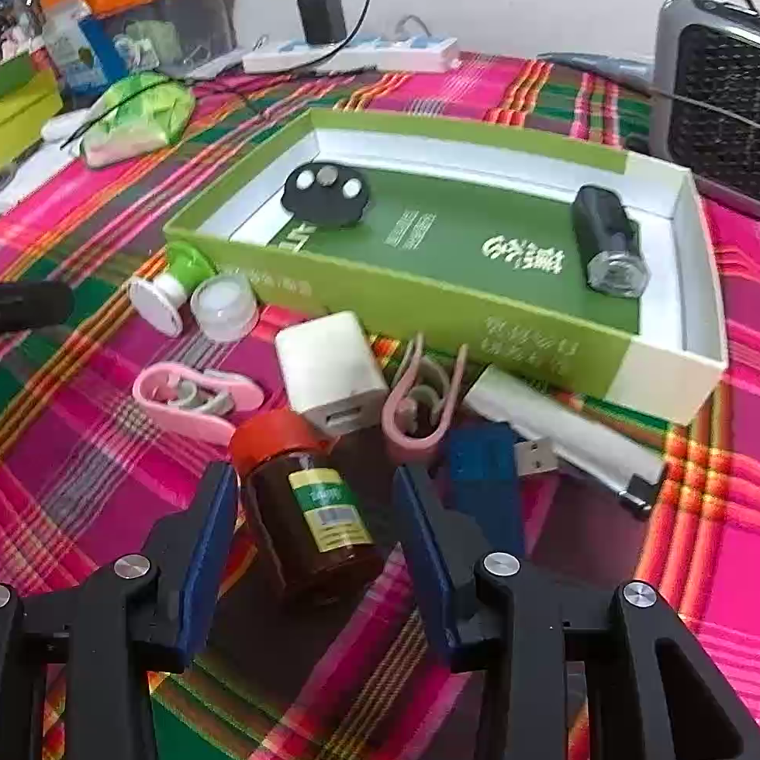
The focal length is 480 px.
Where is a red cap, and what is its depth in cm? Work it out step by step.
Position in the image: (271, 438)
Edges: (230, 453), (310, 425)
Size in pixels = sqrt((310 - 230)^2 + (453 - 425)^2) = 85 px
Actual size: about 2.5 cm
Distance from the camera = focal length * actual size / size in pixels = 480 * 2.5 / 85 = 14.1 cm
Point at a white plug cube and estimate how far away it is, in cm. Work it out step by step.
Position in the image: (328, 372)
Edges: (313, 320), (350, 432)
Size in pixels = sqrt((350 - 313)^2 + (432 - 320)^2) = 118 px
Actual size: about 4.3 cm
Distance from the camera = focal length * actual size / size in pixels = 480 * 4.3 / 118 = 17.5 cm
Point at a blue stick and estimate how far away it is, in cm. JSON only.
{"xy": [481, 480], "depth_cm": 12.7}
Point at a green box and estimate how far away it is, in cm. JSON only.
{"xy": [671, 368], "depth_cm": 12.3}
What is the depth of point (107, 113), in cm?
37.0
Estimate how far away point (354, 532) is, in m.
0.114
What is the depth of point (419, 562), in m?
0.087
